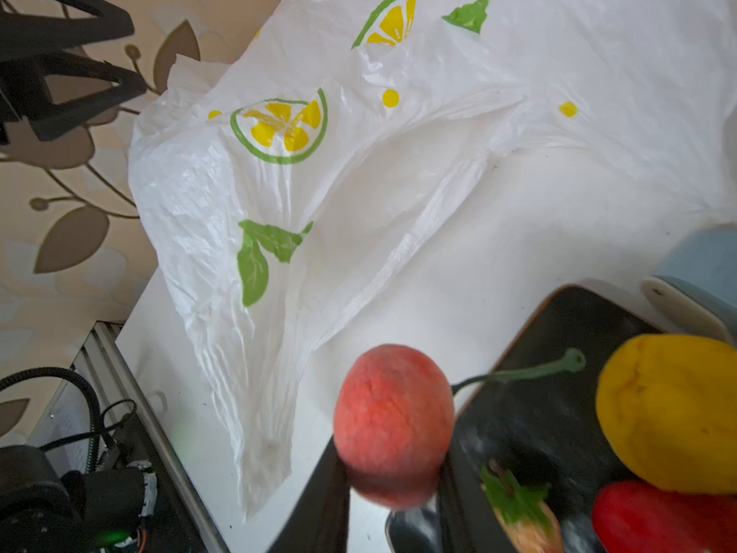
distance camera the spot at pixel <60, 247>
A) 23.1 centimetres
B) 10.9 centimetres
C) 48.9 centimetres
C

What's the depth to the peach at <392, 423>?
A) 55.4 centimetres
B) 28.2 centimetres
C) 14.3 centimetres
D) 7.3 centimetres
D

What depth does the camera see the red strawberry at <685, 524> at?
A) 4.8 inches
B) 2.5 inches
A

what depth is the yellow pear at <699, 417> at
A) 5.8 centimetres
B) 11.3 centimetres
B

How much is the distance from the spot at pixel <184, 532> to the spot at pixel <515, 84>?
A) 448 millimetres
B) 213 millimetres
A

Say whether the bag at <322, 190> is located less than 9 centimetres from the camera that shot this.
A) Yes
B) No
B

